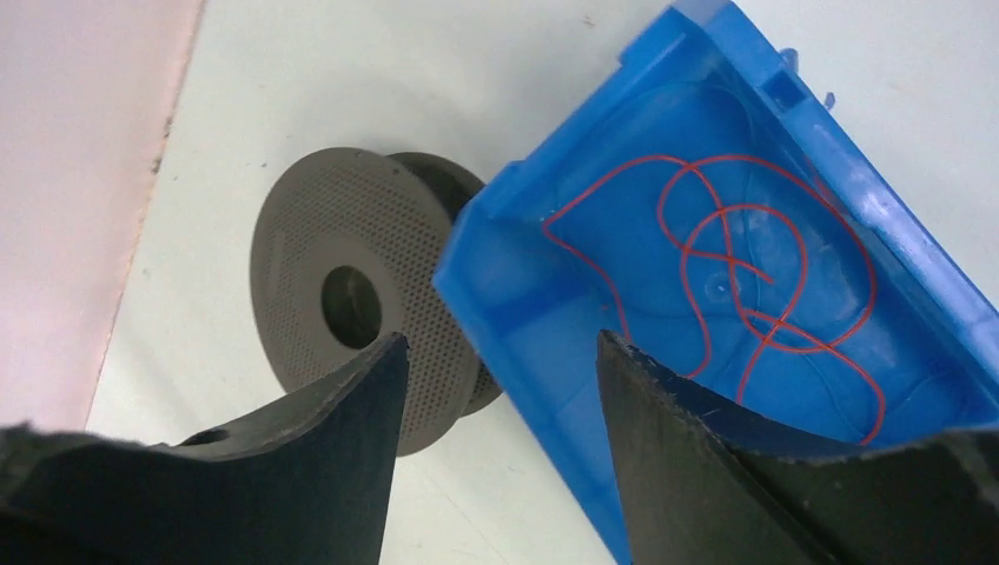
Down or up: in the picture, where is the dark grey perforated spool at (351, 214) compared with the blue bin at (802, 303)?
up
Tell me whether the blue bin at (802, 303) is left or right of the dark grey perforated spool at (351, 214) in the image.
right
